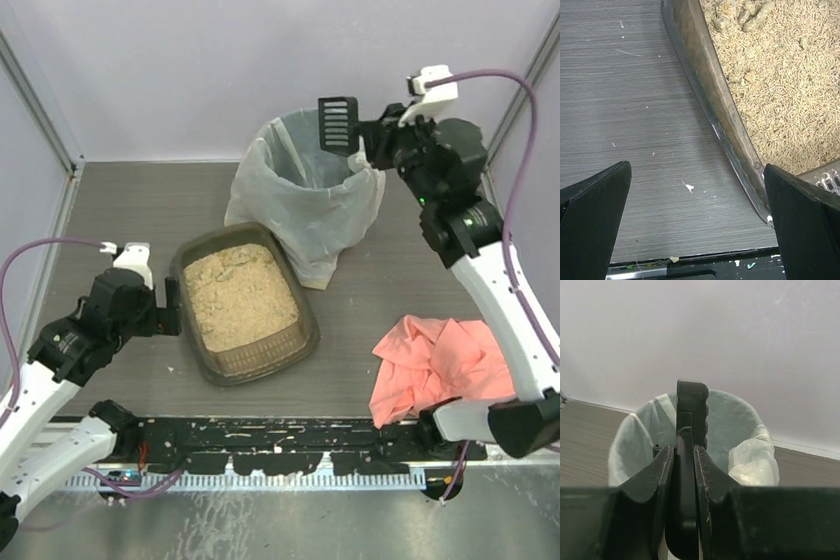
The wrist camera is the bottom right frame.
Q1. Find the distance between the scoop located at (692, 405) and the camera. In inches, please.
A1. 7in

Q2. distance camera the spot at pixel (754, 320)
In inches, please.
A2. 18in

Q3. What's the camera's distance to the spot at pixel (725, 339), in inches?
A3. 19in

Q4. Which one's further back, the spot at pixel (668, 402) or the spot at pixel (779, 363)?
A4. The spot at pixel (779, 363)

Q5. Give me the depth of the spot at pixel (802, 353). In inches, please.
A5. 18in

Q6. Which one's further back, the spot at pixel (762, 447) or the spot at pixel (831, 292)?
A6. The spot at pixel (831, 292)

